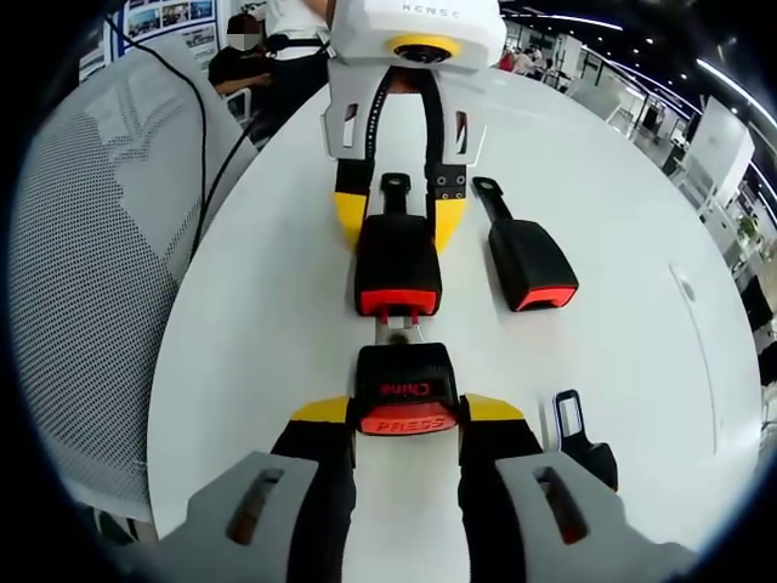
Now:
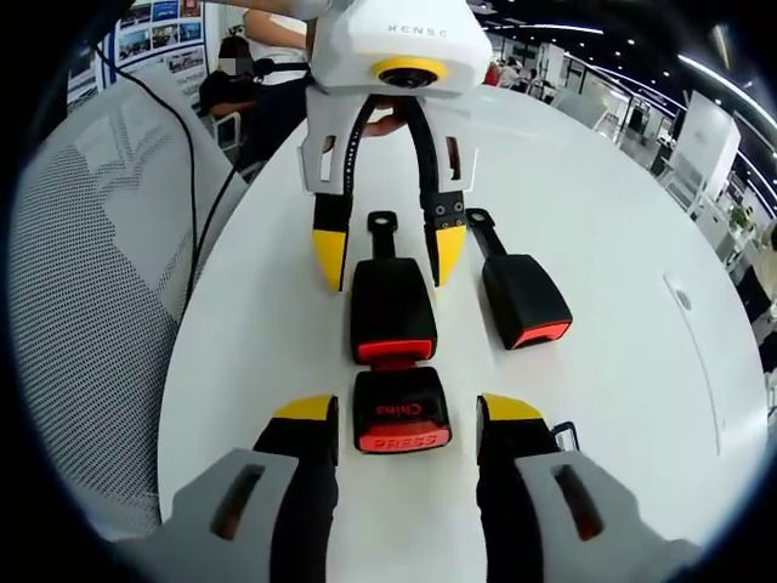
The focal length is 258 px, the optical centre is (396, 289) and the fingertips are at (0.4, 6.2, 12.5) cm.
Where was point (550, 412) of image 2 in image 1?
[551, 381]
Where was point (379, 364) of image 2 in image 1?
[383, 317]
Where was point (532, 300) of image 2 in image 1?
[538, 262]
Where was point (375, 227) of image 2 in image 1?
[388, 187]
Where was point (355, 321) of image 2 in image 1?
[360, 269]
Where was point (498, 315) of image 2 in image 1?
[503, 275]
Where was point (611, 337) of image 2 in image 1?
[614, 312]
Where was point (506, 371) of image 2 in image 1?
[510, 332]
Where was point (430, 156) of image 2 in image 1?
[439, 128]
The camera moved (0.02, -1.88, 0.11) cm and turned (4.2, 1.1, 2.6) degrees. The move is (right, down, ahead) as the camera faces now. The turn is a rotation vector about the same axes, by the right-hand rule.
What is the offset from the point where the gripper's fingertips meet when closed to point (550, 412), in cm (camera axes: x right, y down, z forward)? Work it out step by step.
Match in image 1: (551, 381)
Lens distortion: too large to triangulate
Depth ≈ 14.0 cm
Right of the camera ≈ 10.6 cm
Down from the camera ≈ 8.5 cm
Offset = (right, down, depth) - fingertips = (10.6, 8.5, 14.0) - (0.4, 6.2, 12.5) = (10.2, 2.3, 1.5) cm
Would closing now pinch that exact spot? no
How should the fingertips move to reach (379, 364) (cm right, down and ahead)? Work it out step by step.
Match in image 1: (383, 317)
Lens distortion: too large to triangulate
Depth ≈ 14.7 cm
Right of the camera ≈ -1.0 cm
Down from the camera ≈ 4.5 cm
Offset = (right, down, depth) - fingertips = (-1.0, 4.5, 14.7) - (0.4, 6.2, 12.5) = (-1.4, -1.7, 2.2) cm
Would closing now pinch that exact spot? no
